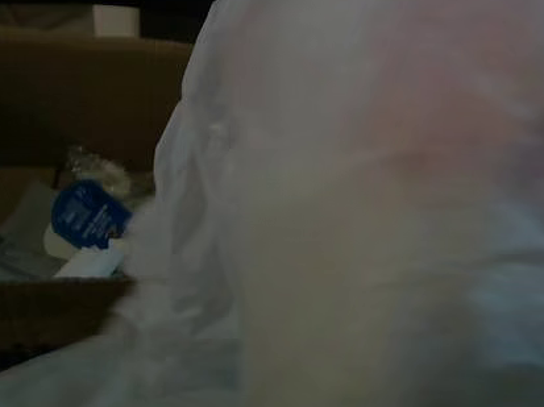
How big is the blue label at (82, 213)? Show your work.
Physical span ~ 6.2 cm
Opposite edges: (59, 193), (110, 237)
Span in the image = sqrt((110 - 59)**2 + (237 - 193)**2) = 67 px
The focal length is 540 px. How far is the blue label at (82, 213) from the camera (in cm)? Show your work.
Depth = focal length * physical span / span in the image = 540 * 6.2 / 67 = 50.0 cm
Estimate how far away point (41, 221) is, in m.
0.534
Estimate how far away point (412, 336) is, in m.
0.065
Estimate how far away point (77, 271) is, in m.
0.467
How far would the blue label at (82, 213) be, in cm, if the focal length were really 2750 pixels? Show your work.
Depth = focal length * physical span / span in the image = 2750 * 6.2 / 67 = 254.5 cm
